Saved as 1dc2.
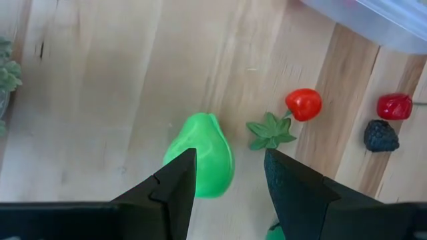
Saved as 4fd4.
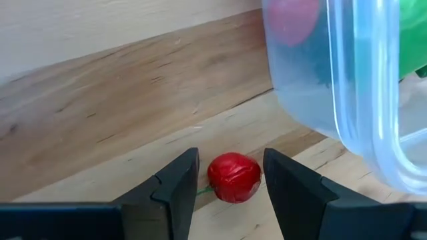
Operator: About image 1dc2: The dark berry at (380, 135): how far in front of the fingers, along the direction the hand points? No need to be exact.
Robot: 6 cm
